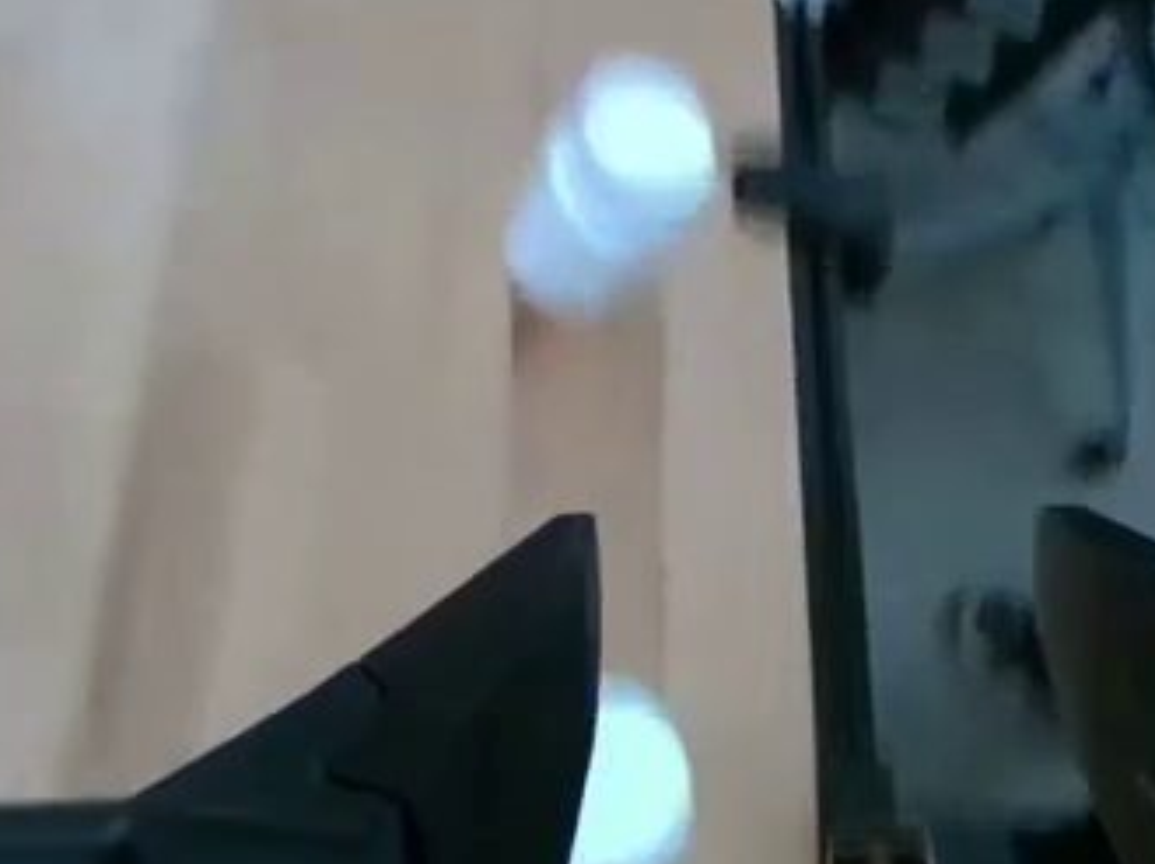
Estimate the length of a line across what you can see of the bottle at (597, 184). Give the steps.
Actual size ≈ 4.4 cm
Endpoints: (539, 155), (689, 230)
Size in pixels = √((689 - 539)² + (230 - 155)²) = 168 px
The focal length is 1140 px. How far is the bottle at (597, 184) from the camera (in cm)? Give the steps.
Depth = focal length × actual size / size in pixels = 1140 × 4.4 / 168 = 29.9 cm
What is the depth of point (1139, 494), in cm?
152.8
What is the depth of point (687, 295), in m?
0.36
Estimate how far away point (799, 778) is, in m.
0.31
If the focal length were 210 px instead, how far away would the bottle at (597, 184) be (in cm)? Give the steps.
Depth = focal length × actual size / size in pixels = 210 × 4.4 / 168 = 5.5 cm
